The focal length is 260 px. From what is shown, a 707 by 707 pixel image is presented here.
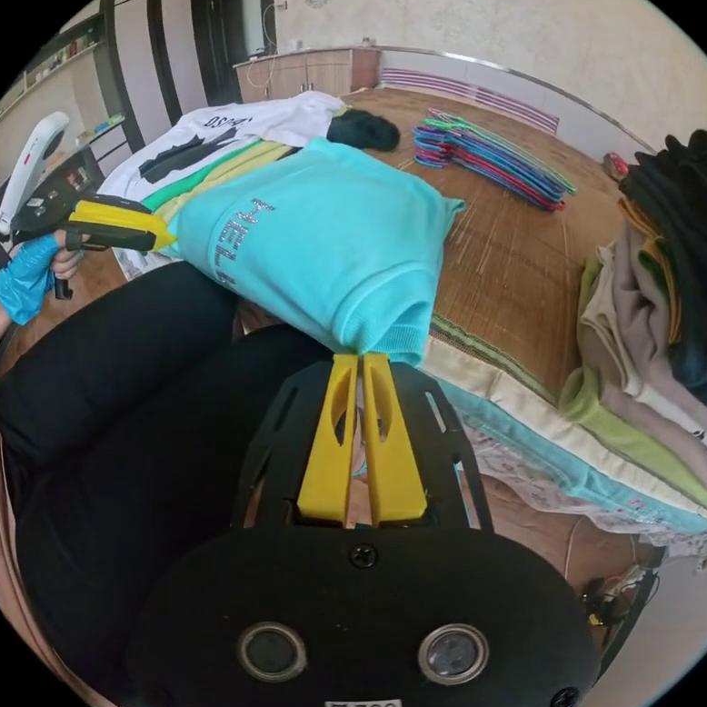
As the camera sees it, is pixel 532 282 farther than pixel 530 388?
Yes

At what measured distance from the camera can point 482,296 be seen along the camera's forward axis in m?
0.31

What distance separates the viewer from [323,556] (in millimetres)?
43

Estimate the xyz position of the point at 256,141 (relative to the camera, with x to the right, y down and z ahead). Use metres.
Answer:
(-0.240, -0.513, 0.471)

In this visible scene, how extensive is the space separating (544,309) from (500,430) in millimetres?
192

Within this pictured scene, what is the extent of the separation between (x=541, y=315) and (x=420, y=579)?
380mm

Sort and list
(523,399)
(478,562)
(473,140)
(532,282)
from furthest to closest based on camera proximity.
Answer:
(473,140)
(532,282)
(523,399)
(478,562)

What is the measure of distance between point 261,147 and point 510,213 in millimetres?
589

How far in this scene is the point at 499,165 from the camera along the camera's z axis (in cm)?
44.4

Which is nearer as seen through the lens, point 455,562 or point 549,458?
point 455,562

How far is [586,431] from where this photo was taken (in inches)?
9.17

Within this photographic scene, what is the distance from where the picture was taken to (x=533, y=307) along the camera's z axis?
1.012 feet

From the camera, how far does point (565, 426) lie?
0.781 ft

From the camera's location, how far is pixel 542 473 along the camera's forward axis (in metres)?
0.28

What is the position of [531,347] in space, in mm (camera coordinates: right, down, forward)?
(226, -8, 278)

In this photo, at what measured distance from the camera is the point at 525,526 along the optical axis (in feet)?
2.18

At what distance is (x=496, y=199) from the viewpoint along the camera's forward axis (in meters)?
0.45

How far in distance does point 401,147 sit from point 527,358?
0.66m

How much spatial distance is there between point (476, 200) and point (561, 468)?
0.51 meters

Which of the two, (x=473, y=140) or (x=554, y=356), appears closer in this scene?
(x=554, y=356)

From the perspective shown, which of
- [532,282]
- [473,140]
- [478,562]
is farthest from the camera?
[473,140]

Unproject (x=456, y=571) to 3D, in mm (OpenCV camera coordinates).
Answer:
(21, 45, 39)

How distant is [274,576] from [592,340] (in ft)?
1.25
